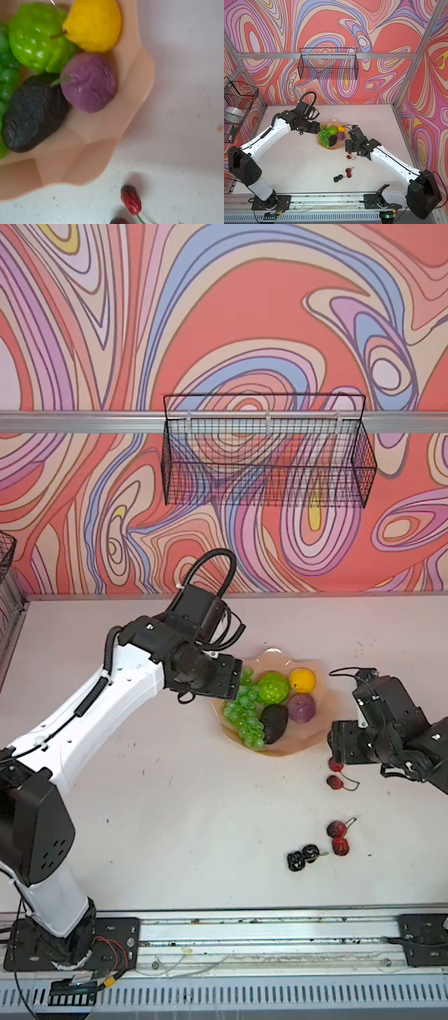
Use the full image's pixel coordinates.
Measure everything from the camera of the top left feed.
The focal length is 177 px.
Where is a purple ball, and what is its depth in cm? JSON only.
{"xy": [89, 83], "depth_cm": 17.0}
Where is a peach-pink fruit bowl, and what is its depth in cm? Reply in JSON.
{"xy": [66, 165], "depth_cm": 18.4}
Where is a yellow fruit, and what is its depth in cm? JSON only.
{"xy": [93, 22], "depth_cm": 16.2}
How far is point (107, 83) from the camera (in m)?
0.18
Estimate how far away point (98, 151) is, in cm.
16.9
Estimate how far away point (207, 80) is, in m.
0.21
